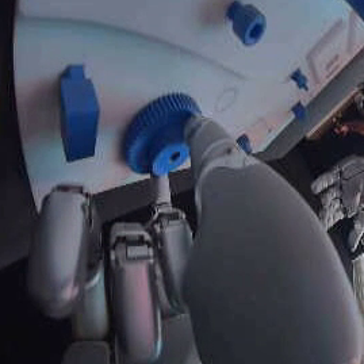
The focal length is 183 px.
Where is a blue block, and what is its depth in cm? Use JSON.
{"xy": [79, 111], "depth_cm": 4.9}
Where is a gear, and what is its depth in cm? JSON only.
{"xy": [161, 133], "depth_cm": 11.0}
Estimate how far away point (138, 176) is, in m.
0.16
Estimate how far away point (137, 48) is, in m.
0.07
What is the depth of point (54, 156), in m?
0.08
